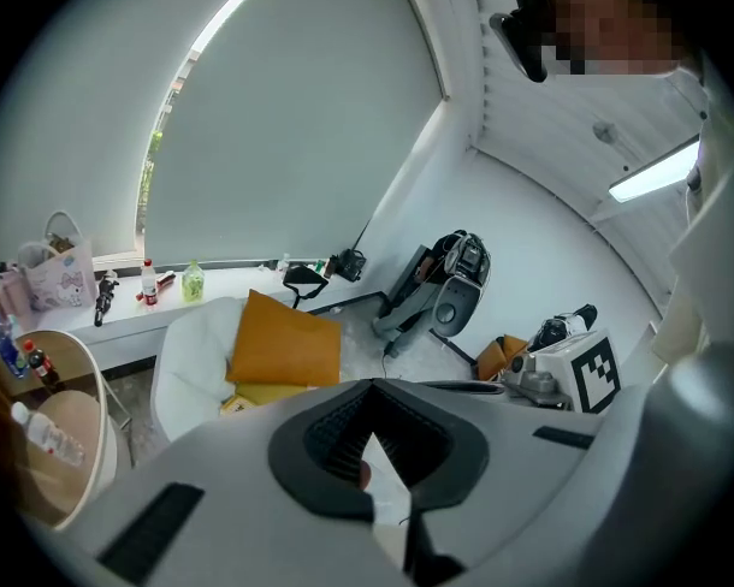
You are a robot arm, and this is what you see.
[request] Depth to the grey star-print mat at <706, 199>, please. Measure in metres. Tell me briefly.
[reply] The camera can't see the grey star-print mat from here.
